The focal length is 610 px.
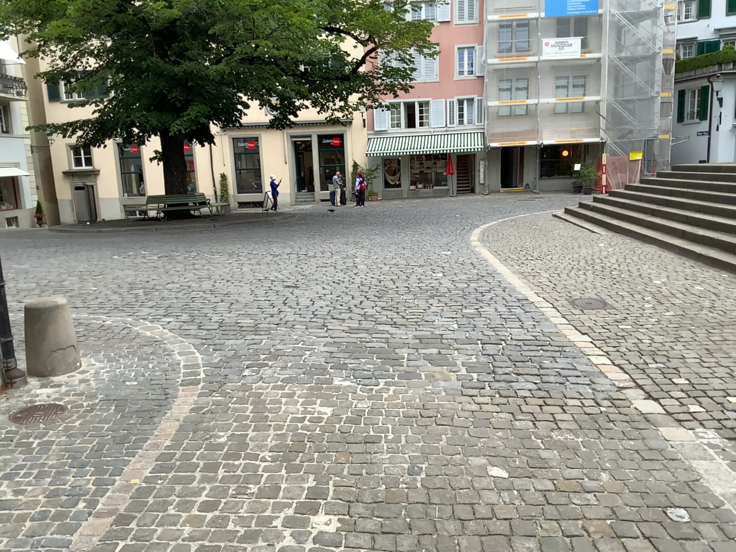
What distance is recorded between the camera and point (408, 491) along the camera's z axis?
262cm

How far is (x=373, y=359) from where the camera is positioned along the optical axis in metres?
4.38

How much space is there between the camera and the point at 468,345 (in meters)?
4.73

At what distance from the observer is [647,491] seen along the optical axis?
102 inches

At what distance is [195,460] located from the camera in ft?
9.46

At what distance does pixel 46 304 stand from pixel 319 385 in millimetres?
1815

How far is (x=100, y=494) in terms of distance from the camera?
8.42 ft

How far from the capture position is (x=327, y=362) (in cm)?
429

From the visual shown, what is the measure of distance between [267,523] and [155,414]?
1.29 meters

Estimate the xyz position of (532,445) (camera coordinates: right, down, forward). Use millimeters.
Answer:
(848, 844, 3045)

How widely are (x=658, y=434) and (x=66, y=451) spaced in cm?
296

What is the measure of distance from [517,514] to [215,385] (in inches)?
82.1

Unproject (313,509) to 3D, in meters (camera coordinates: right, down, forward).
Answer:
(-0.20, 0.94, 2.48)

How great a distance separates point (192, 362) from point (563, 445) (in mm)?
2498

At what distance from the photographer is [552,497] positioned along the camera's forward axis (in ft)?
8.39

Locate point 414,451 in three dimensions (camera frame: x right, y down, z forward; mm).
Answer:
(255, 855, 2982)

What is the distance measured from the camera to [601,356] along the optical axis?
14.4 feet
